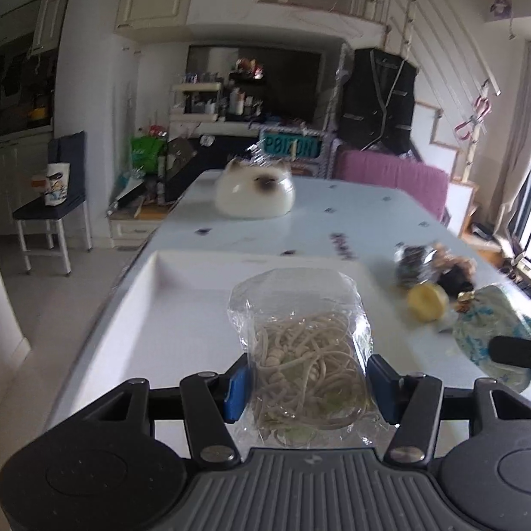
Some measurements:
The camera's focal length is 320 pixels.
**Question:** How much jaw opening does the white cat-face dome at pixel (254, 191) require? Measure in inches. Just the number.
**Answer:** 4.3

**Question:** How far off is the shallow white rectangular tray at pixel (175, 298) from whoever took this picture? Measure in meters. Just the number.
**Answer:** 0.376

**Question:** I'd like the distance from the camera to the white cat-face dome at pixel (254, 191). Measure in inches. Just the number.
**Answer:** 24.4

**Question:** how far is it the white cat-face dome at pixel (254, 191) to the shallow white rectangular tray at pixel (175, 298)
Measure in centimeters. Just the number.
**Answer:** 32.3

